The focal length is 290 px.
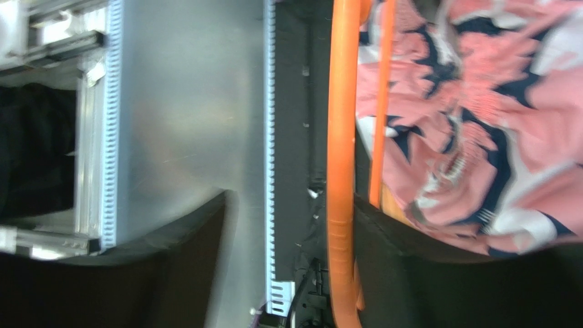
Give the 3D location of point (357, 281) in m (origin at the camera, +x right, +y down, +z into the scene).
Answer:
(0.029, 0.050, 0.123)

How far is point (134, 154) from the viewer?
22.22 inches

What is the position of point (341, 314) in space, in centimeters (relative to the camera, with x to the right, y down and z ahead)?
(2.3, 6.5, 12.5)

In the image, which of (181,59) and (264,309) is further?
(181,59)

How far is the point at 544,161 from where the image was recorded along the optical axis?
22.7 centimetres

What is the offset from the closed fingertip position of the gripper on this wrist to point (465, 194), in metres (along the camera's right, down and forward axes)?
(0.164, 0.012, 0.118)

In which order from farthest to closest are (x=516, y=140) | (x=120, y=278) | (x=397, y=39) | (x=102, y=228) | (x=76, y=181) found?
(x=76, y=181), (x=102, y=228), (x=397, y=39), (x=516, y=140), (x=120, y=278)

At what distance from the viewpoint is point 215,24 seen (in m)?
0.502

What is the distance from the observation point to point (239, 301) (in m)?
0.457

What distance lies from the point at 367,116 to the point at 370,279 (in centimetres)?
29.0

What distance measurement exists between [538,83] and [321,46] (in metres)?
0.261

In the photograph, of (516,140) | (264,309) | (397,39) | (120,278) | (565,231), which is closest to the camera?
(120,278)

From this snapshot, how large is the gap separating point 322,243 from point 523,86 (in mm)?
285

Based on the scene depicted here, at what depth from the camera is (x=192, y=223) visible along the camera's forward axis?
0.100 m

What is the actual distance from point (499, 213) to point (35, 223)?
0.914 meters

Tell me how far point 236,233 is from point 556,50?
43.0 centimetres

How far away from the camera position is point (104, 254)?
7.2 centimetres

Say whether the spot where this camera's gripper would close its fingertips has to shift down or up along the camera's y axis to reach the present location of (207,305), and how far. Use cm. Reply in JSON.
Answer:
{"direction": "down", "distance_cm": 4.0}

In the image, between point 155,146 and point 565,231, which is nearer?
point 565,231

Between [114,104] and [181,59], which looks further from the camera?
[114,104]

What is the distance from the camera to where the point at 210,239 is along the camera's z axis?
121 mm

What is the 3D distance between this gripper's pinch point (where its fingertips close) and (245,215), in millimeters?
324

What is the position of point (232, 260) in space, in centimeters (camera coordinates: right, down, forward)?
(-8.9, 15.5, 46.6)

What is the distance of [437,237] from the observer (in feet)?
0.990

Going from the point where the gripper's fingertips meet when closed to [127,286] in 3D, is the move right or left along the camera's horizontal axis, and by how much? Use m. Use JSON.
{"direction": "left", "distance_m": 0.032}

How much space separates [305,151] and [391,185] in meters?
0.130

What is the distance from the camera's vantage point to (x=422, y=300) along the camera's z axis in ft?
0.215
